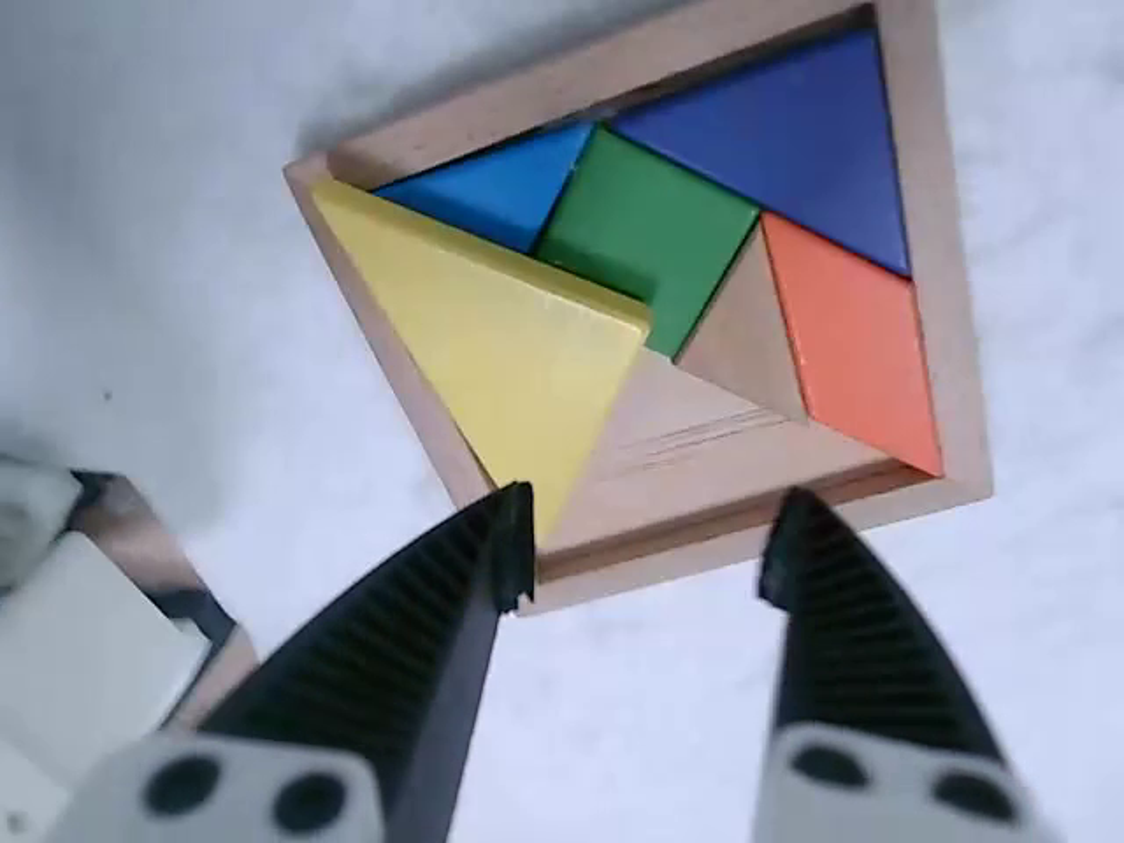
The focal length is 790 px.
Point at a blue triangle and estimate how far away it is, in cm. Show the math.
Position in the image: (497, 194)
Edge pixels: (482, 154), (513, 249)
Size in pixels = sqrt((513 - 482)^2 + (249 - 154)^2) = 100 px
Actual size ≈ 1.9 cm
Depth = focal length * actual size / size in pixels = 790 * 1.9 / 100 = 15.0 cm
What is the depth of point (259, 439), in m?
0.191
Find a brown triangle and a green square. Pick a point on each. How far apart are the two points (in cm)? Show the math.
Brown triangle: at (740, 350), depth ≈ 16.8 cm
Green square: at (641, 227), depth ≈ 15.8 cm
Offset in the image plane ≈ 3.2 cm
Depth offset = 16.8 - 15.8 = 1.0 cm
Distance = sqrt(offset in the image plane^2 + depth offset^2) = sqrt(3.2^2 + 1.0^2) = 3.4 cm
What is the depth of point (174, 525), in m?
0.204
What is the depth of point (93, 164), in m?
0.163
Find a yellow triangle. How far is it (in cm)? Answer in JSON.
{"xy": [524, 346], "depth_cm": 17.1}
